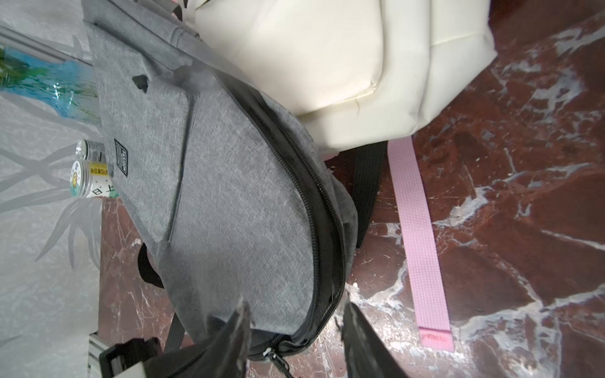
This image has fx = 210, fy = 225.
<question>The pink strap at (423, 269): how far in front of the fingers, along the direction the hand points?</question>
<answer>84mm more.</answer>
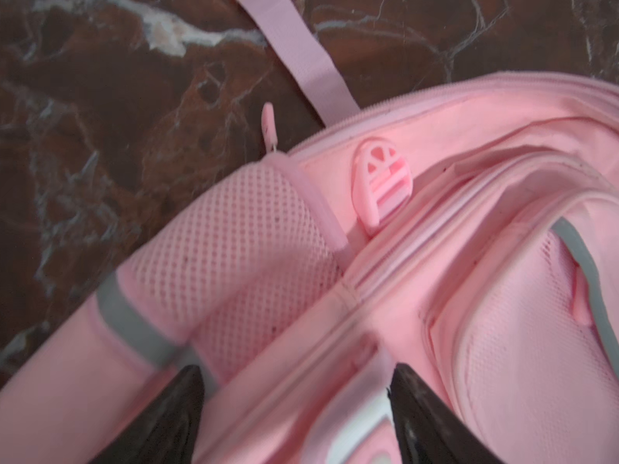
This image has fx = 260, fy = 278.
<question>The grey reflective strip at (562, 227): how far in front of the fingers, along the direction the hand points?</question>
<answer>51mm more.</answer>
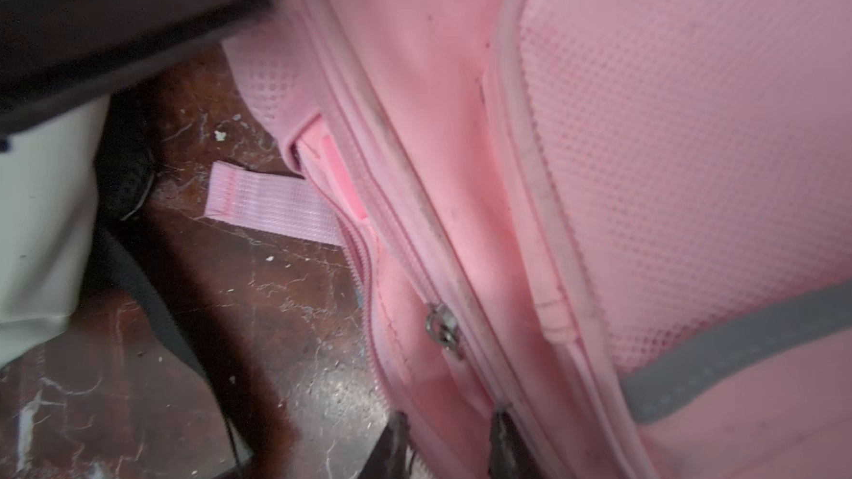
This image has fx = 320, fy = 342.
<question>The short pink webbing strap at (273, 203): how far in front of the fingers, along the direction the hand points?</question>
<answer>85mm more.</answer>
